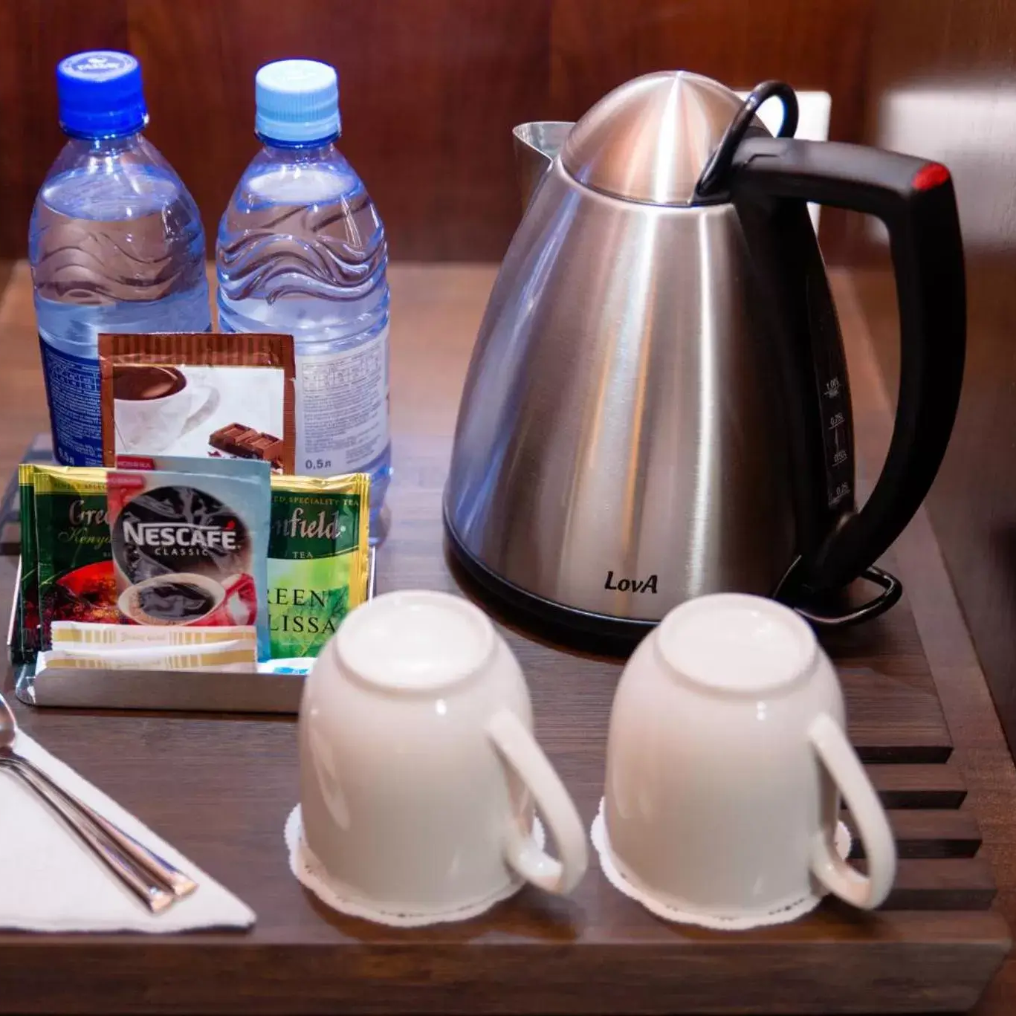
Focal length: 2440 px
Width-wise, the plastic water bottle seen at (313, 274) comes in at 2.9 in.
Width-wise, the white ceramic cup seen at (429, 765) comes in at 3.1 in.
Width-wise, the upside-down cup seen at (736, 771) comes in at 3.2 in.
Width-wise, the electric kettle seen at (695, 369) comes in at 8.2 in.
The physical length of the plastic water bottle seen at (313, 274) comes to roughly 8.3 in.
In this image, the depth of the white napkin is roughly 32.6 in.
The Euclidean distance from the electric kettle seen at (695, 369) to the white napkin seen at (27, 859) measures 11.4 in.
